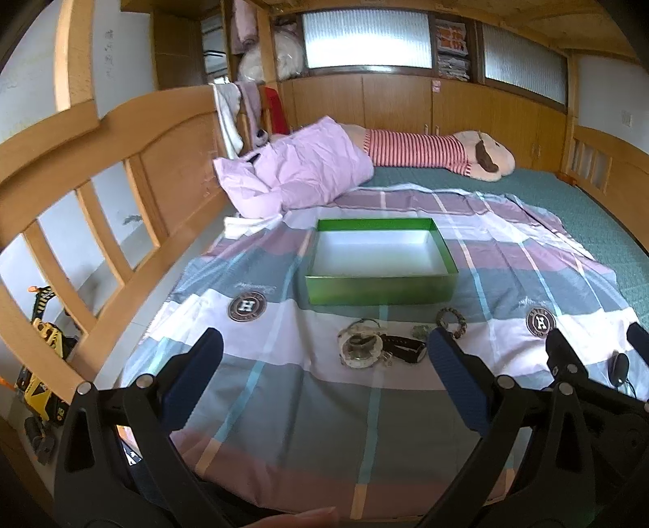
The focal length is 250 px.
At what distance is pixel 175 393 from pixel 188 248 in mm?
653

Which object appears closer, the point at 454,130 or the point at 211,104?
the point at 211,104

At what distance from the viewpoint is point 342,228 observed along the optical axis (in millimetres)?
596

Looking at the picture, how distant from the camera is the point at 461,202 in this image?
2.528 ft

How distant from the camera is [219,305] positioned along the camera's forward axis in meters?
0.480

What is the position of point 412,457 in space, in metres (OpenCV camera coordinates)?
(0.114, 0.258, 0.230)

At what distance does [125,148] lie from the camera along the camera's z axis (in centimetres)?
35.6

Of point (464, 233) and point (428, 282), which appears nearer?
point (428, 282)

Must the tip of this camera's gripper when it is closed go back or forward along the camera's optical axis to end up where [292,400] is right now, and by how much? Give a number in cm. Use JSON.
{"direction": "forward", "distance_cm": 18.7}

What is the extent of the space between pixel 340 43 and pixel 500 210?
1.203 m

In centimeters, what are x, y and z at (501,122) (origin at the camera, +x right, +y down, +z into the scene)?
(105.4, -81.1, 104.2)

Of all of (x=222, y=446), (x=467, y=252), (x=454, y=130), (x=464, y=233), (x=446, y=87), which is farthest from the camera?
(x=454, y=130)

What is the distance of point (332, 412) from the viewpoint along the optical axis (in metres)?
0.301

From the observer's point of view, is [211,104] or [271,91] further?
[271,91]

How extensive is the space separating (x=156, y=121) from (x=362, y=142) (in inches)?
35.22

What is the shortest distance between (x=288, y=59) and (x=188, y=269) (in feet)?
3.926

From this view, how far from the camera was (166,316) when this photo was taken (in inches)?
17.87

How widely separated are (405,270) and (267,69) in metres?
1.256

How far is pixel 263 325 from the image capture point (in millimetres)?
440

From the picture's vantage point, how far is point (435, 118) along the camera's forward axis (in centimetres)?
113.7

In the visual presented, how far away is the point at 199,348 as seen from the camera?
8.6cm

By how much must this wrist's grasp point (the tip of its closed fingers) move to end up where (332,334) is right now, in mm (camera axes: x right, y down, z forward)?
(13, 96, 285)

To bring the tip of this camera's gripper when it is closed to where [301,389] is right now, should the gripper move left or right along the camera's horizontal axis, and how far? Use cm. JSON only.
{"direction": "left", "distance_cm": 3.3}

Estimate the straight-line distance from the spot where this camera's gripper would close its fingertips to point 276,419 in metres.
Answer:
0.260

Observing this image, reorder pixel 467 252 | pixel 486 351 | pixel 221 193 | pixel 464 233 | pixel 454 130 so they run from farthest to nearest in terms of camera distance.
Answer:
1. pixel 454 130
2. pixel 221 193
3. pixel 464 233
4. pixel 467 252
5. pixel 486 351

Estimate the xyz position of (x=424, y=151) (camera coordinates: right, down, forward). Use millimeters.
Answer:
(479, -509, 1050)

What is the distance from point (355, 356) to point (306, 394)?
10.0cm
